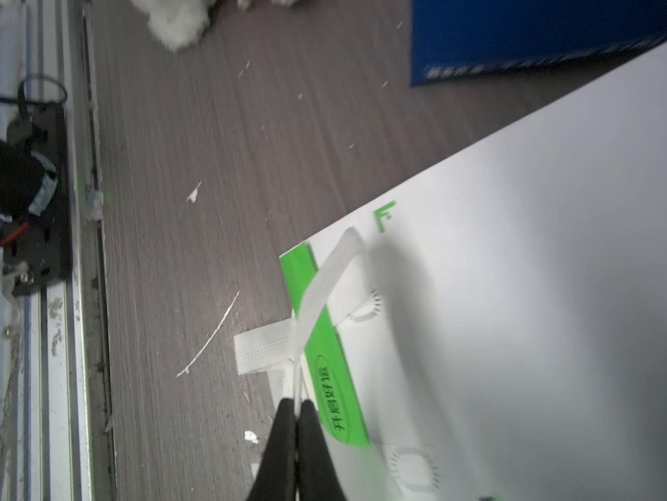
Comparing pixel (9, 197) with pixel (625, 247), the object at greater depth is pixel (9, 197).
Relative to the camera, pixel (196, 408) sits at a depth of 200mm.
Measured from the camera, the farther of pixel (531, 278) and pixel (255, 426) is pixel (255, 426).
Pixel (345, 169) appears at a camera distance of 222mm.
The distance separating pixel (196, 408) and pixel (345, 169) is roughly 204mm.
